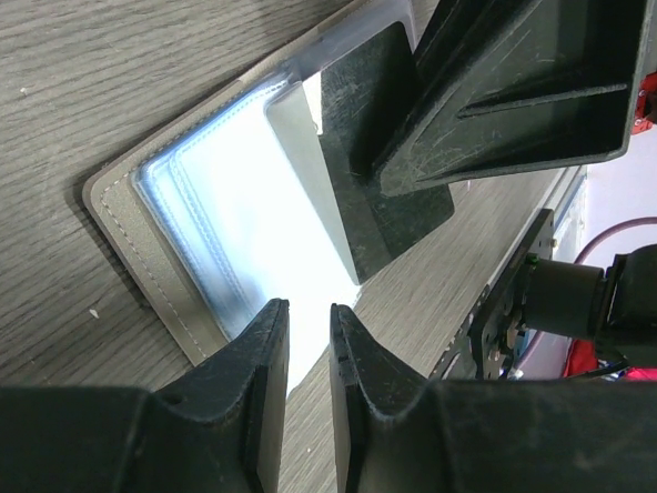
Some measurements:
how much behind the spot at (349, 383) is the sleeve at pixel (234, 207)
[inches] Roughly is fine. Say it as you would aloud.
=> two inches
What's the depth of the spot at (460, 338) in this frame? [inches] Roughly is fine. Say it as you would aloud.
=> fourteen inches
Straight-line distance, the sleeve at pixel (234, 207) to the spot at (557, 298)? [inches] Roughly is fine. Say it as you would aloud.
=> thirteen inches
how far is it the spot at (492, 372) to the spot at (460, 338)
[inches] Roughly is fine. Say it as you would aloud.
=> three inches
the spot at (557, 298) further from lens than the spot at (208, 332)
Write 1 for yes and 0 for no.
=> 1
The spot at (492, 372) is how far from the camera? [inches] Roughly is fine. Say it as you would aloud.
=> fifteen inches
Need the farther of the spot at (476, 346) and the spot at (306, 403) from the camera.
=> the spot at (476, 346)
